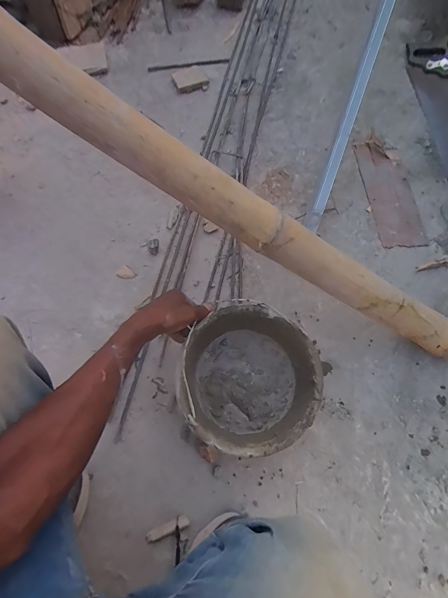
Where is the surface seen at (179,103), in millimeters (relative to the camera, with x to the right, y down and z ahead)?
(-133, -589, 1003)

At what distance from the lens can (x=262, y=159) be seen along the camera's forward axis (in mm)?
940

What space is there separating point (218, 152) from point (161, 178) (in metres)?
0.449

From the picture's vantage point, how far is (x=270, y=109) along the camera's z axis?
998mm

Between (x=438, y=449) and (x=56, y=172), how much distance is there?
1.096 metres

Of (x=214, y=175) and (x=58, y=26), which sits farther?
(x=58, y=26)

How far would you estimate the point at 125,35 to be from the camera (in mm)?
1092

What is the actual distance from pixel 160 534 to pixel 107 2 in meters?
1.580

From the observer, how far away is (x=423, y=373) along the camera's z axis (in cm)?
74.4

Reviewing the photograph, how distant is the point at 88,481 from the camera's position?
2.061 ft

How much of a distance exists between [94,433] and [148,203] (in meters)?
0.629

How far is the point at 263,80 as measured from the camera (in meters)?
1.034

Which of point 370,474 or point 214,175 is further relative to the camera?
point 370,474

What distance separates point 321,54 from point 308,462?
1.218 m

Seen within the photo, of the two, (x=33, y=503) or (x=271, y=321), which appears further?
(x=271, y=321)

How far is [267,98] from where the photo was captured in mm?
1011

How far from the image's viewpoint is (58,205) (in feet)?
2.693

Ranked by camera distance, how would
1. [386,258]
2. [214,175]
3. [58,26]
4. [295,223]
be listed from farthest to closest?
[58,26] → [386,258] → [295,223] → [214,175]

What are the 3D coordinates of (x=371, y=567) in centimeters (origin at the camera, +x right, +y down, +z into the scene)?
(26.2, 47.7, 60.4)

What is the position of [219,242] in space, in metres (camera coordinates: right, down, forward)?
(-0.011, -0.141, 0.838)

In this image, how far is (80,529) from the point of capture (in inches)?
24.30

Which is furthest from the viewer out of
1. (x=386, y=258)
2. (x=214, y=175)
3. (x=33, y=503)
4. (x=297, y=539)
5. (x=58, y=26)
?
(x=58, y=26)

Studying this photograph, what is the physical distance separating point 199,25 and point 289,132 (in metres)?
0.548
